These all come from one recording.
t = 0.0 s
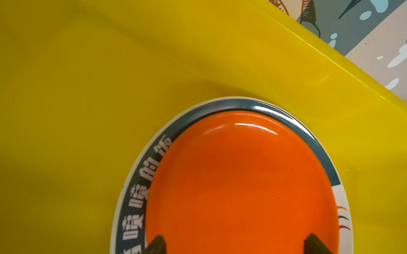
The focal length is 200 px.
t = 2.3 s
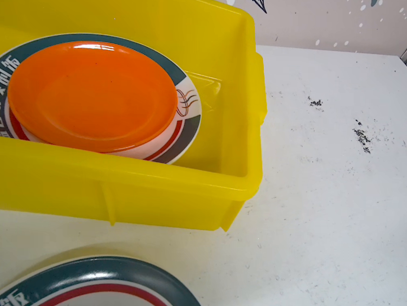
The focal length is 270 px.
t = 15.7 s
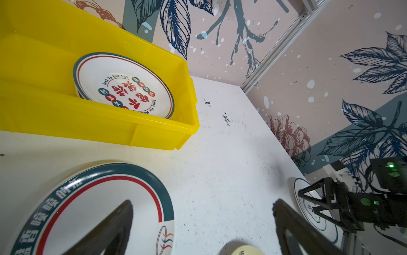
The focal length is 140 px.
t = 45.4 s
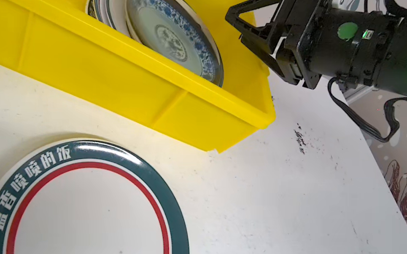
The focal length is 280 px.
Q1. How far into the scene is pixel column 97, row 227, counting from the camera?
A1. The camera is 23.7 cm from pixel column 97, row 227.

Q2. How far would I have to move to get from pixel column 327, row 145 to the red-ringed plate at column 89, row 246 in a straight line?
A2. Estimated: 52.4 cm.

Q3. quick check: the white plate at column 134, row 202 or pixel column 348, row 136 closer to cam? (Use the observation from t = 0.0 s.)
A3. That would be the white plate at column 134, row 202.

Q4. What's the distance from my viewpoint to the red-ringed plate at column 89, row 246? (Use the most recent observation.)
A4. Roughly 22.4 cm.

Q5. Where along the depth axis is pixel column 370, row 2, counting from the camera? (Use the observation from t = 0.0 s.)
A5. Close to 17.0 cm.

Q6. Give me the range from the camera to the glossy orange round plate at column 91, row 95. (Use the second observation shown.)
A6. 31.6 cm, roughly.

